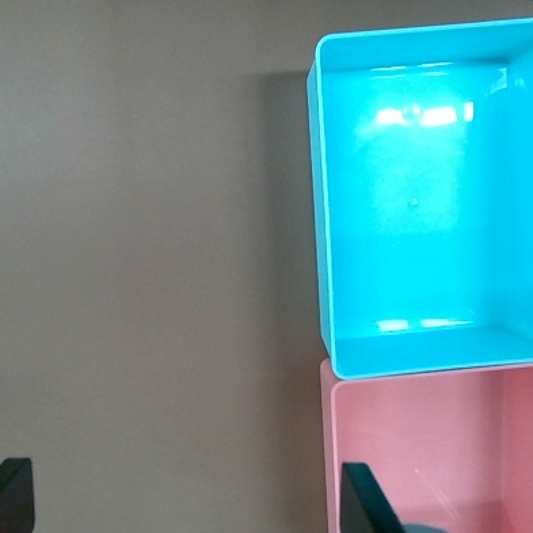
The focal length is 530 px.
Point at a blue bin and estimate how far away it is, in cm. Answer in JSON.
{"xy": [446, 125], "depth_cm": 57.5}
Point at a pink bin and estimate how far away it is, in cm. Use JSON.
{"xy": [461, 446], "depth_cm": 63.8}
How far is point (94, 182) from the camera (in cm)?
57.4
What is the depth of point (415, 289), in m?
0.605
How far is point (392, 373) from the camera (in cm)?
50.7
